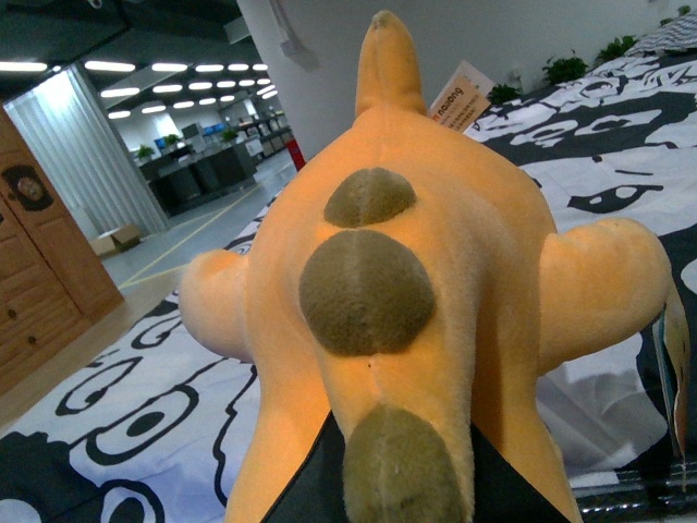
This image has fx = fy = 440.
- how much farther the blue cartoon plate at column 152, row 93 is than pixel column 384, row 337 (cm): Not in frame.
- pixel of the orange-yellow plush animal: column 403, row 282
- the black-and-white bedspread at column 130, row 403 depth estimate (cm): 42.5
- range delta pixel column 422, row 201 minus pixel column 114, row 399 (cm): -35.8
